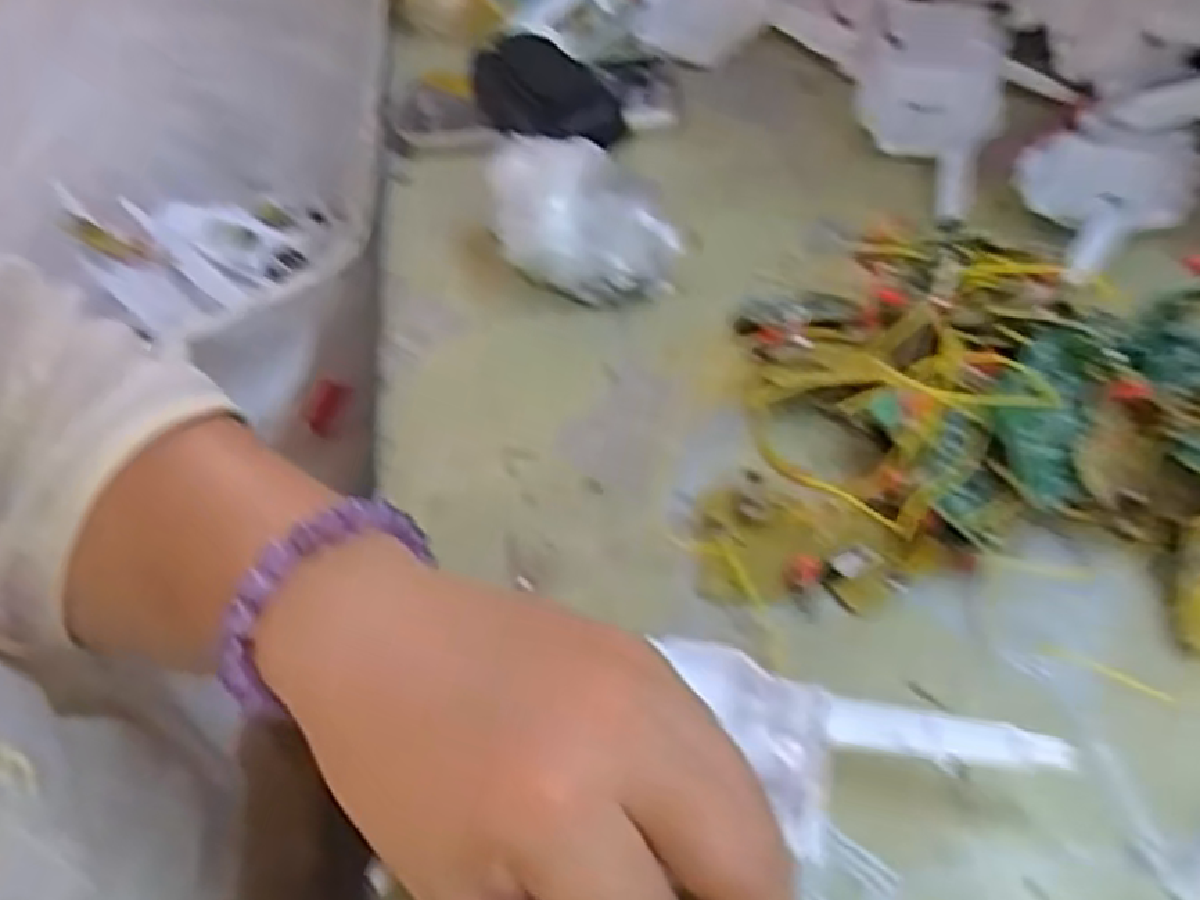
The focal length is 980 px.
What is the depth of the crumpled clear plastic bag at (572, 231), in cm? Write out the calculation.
Opposite edges: (490, 227), (675, 227)
Actual span ≈ 7.9 cm
Span in the image = 675 − 490 = 185 px
Depth = focal length × actual span ÷ span in the image = 980 × 7.9 ÷ 185 = 41.8 cm
